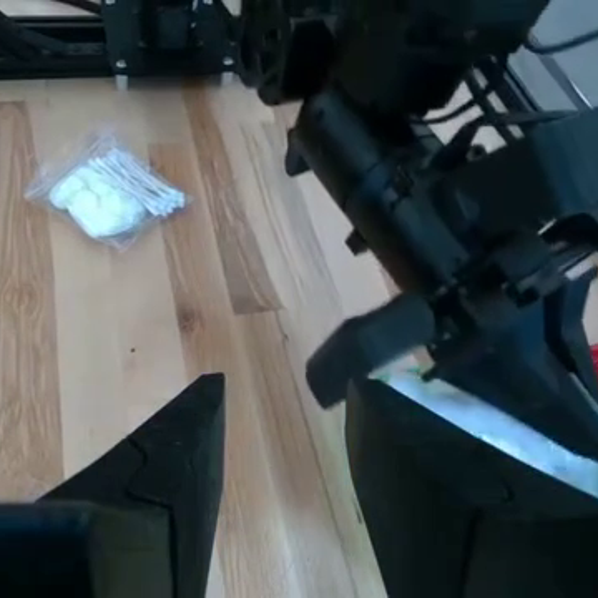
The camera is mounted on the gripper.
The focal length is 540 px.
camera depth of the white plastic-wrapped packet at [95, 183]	44.6 cm
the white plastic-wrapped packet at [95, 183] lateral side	left
